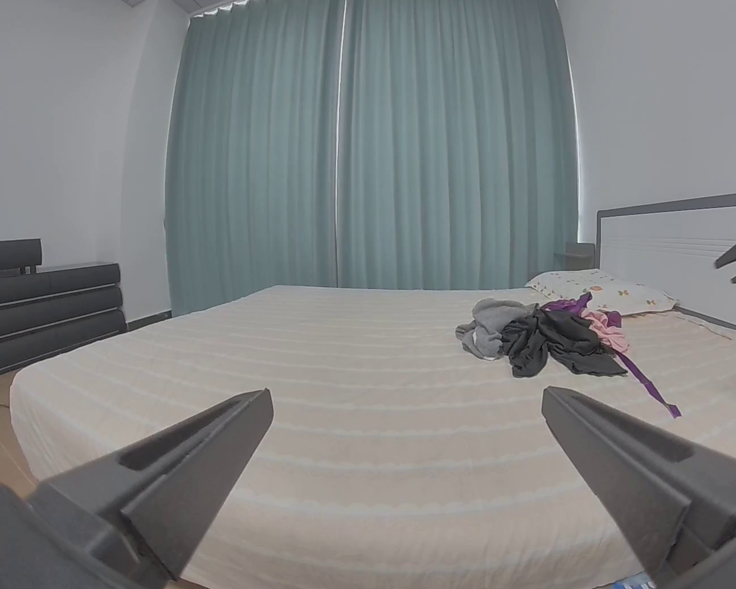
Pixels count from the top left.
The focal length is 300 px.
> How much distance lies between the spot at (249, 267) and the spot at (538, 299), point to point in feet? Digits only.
6.5
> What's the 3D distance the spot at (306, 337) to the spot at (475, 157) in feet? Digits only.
5.2
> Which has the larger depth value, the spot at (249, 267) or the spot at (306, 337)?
spot at (249, 267)
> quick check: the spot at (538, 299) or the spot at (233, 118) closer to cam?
spot at (538, 299)
